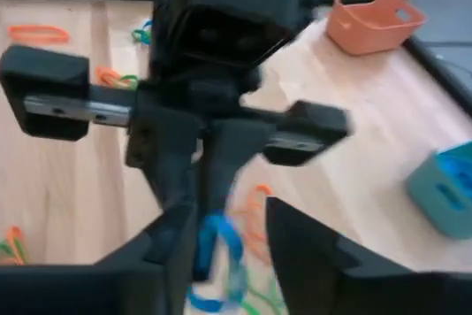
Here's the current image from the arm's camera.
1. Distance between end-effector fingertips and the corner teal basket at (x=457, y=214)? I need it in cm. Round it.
31 centimeters.
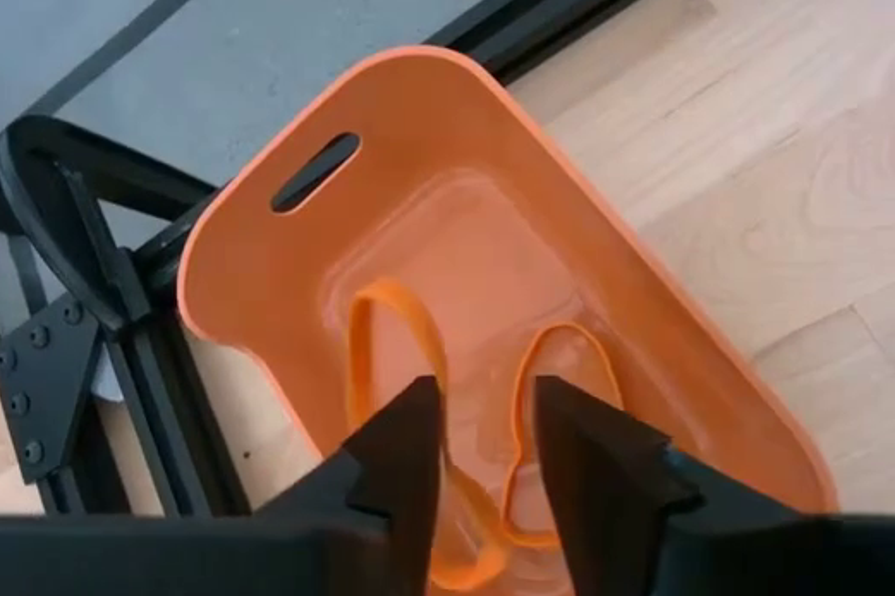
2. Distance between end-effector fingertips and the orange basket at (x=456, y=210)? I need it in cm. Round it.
9 centimeters.
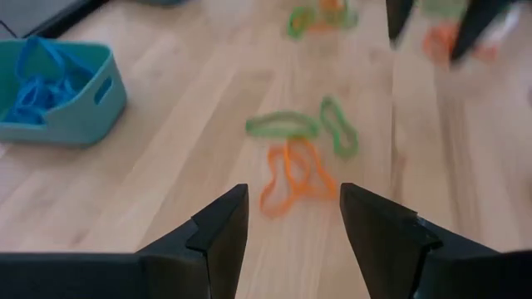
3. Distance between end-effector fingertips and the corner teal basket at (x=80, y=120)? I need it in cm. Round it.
23 centimeters.
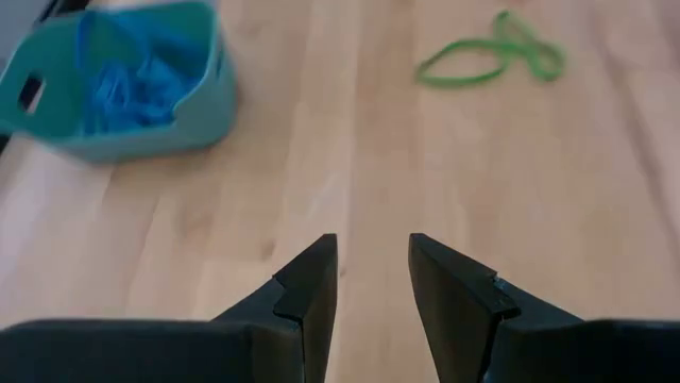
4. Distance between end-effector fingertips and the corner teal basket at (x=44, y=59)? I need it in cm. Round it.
31 centimeters.
